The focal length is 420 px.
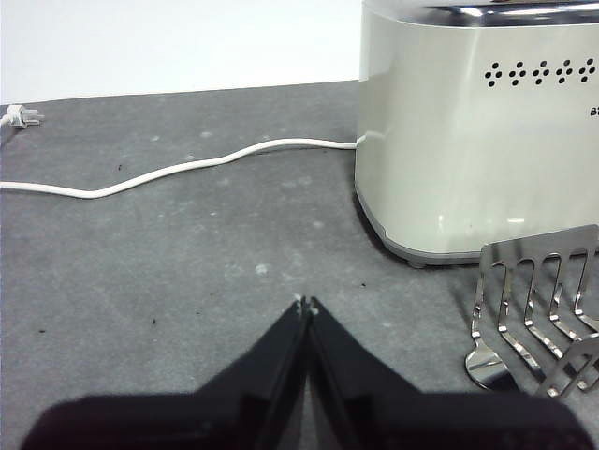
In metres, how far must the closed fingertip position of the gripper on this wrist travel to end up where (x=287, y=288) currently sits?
0.176

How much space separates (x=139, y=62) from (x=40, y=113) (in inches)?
6.65

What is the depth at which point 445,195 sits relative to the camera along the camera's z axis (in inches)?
10.67

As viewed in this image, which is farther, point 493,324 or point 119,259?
point 119,259

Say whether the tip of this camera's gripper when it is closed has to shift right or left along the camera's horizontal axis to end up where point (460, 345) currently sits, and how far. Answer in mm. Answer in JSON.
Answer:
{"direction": "right", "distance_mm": 94}

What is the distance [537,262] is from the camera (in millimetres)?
266

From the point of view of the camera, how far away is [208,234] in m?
0.368

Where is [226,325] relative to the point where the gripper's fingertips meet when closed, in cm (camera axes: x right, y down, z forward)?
(-5.2, 3.9, 14.7)

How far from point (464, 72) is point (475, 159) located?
0.172 ft

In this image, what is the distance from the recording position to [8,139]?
560mm

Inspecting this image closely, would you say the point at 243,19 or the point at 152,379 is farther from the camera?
the point at 243,19

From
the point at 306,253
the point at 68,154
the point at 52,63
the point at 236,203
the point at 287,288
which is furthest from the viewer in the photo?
the point at 52,63

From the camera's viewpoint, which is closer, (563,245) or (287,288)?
(563,245)

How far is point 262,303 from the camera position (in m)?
0.295

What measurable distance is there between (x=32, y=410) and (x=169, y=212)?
20.4 cm

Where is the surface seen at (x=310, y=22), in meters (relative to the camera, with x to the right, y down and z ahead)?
(0.006, -0.332, 0.699)

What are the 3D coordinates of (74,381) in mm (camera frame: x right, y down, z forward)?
(-135, 90, 249)

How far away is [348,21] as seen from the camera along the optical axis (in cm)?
70.8

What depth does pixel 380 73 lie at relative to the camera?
0.282 metres

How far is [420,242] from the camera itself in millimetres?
296

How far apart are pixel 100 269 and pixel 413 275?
0.784 ft

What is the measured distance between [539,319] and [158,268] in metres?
0.273

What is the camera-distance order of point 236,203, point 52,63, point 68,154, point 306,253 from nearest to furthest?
point 306,253 < point 236,203 < point 68,154 < point 52,63

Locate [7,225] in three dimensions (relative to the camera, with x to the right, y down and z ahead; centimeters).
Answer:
(-27.1, 0.0, 38.6)

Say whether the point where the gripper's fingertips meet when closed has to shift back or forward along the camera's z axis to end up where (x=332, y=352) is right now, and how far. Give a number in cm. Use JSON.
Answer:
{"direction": "back", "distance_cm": 3.7}

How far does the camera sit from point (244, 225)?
379mm

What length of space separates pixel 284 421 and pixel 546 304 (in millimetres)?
259
